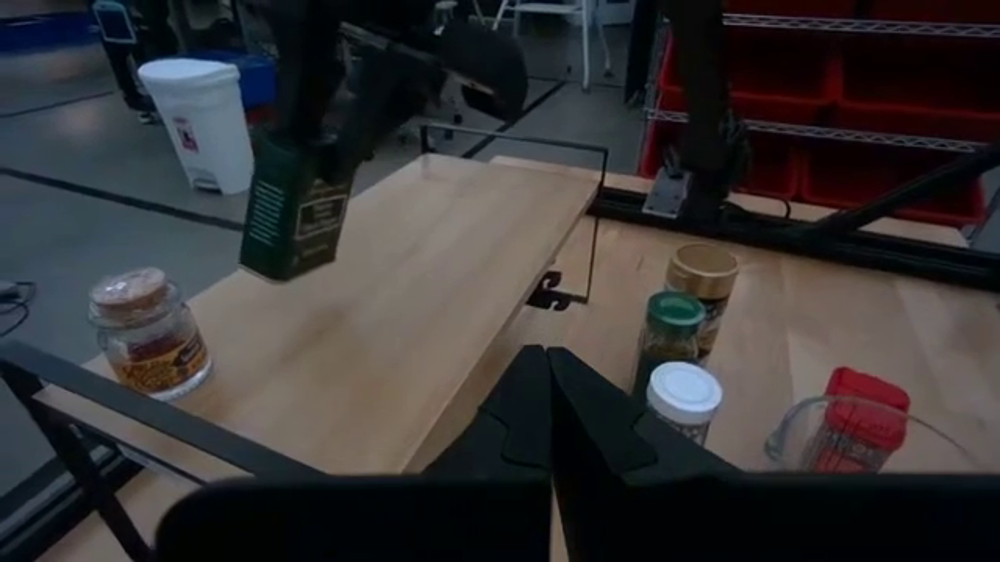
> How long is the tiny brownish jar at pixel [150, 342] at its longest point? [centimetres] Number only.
6.6
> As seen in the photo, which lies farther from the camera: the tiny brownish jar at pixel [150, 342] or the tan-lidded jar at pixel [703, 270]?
tan-lidded jar
